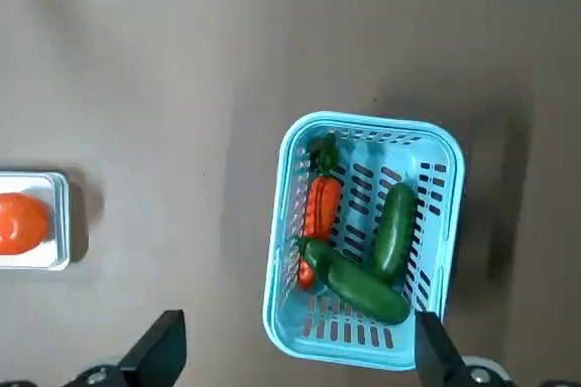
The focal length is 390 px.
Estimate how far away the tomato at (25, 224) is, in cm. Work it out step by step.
True size ≈ 7.8 cm
Endpoints: (25, 195), (25, 252)
Size in the image = 252 - 195 = 57 px
Depth = focal length · true size / size in the image = 390 · 7.8 / 57 = 53.4 cm
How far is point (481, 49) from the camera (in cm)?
55.4
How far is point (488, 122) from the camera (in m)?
0.560
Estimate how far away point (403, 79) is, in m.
0.562
